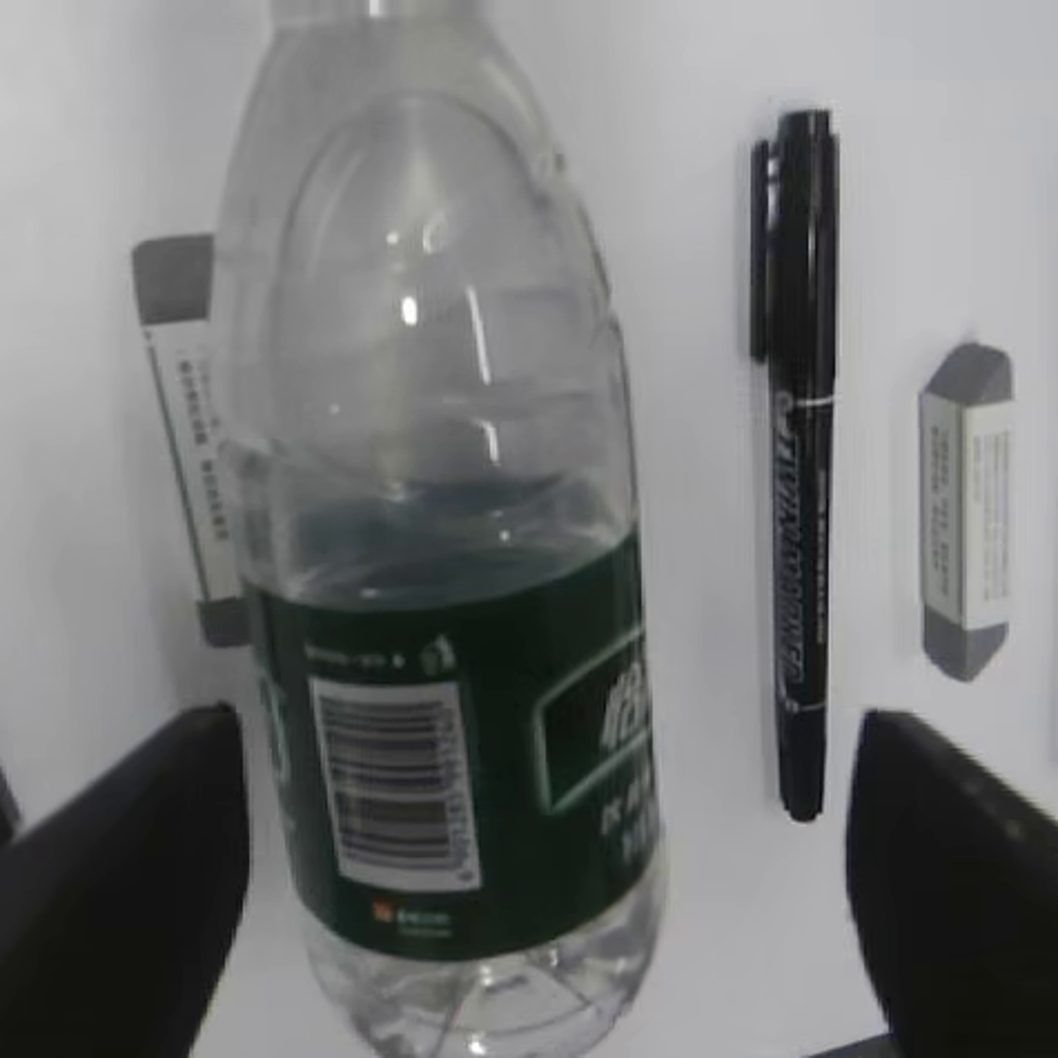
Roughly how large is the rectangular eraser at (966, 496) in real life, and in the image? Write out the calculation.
True size ≈ 6.7 cm
Edge pixels: (966, 346), (966, 680)
Apparent size = 680 - 346 = 334 px
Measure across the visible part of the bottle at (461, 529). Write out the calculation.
True size ≈ 5.7 cm
Edge pixels: (238, 549), (635, 515)
Apparent size = √((635 - 238)² + (549 - 515)²) = 398 px
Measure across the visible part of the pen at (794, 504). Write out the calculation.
True size ≈ 14.0 cm
Edge pixels: (794, 114), (794, 818)
Apparent size = 818 - 114 = 704 px
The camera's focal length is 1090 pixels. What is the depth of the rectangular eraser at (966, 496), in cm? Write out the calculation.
Distance from the camera = focal length · true size / apparent size = 1090 · 6.7 / 334 = 21.9 cm
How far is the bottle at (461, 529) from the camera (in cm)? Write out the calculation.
Distance from the camera = focal length · true size / apparent size = 1090 · 5.7 / 398 = 15.6 cm
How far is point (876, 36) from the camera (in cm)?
19.1
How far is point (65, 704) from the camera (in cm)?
19.0
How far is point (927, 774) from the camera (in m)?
0.100
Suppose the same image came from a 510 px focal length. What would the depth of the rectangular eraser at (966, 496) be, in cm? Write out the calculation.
Distance from the camera = focal length · true size / apparent size = 510 · 6.7 / 334 = 10.2 cm
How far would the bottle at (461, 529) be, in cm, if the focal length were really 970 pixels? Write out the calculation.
Distance from the camera = focal length · true size / apparent size = 970 · 5.7 / 398 = 13.9 cm
